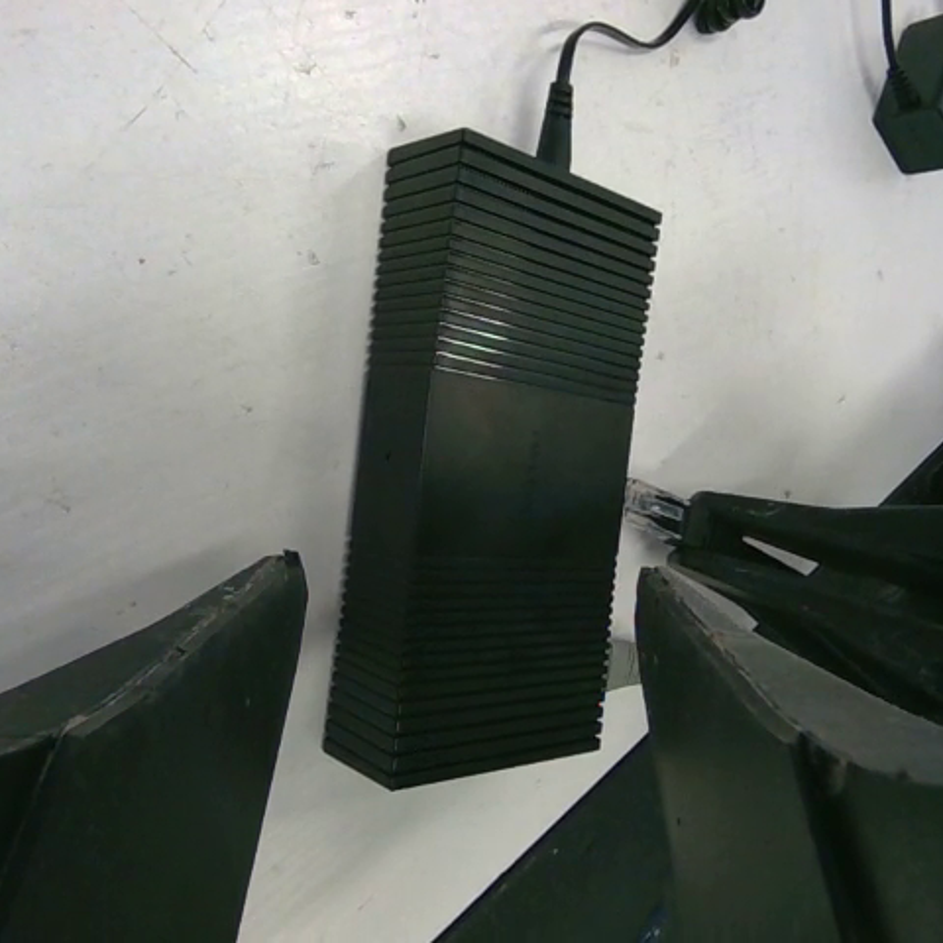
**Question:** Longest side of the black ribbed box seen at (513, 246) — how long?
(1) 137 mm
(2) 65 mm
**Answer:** 1

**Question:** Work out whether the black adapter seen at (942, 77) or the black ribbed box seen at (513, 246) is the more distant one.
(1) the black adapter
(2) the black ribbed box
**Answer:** 1

